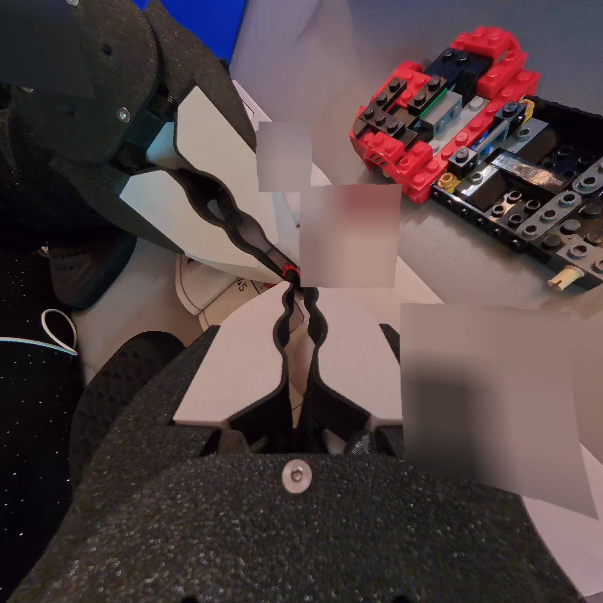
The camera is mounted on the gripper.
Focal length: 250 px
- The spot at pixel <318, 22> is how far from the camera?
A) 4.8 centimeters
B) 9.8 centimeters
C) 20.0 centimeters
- C
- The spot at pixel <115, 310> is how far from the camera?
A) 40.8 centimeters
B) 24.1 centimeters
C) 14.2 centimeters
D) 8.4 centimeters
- B
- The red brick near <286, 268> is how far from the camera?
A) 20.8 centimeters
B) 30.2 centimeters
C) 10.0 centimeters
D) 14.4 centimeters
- D
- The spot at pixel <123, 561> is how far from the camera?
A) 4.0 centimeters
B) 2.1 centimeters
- A
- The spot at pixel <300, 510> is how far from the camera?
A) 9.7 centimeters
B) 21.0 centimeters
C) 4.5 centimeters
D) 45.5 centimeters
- C
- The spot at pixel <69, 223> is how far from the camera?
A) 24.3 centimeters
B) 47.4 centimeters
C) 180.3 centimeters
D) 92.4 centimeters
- A
